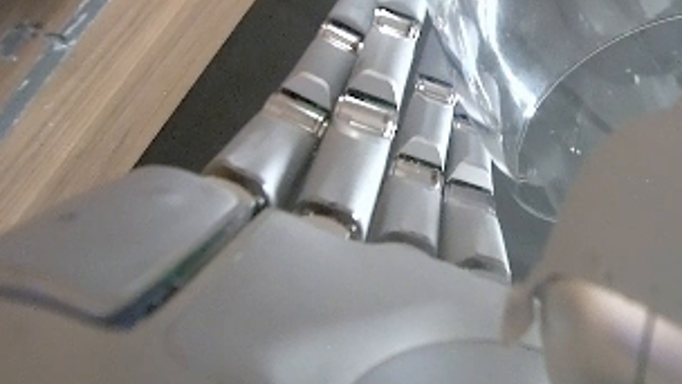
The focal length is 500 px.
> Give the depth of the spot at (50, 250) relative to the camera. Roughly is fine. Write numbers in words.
Seventy-one millimetres
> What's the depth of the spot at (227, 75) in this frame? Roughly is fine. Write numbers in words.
Four hundred seventy-four millimetres
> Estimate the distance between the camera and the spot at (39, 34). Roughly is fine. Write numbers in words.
Two hundred four millimetres
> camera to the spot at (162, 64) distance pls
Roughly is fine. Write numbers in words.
Three hundred fifty-nine millimetres
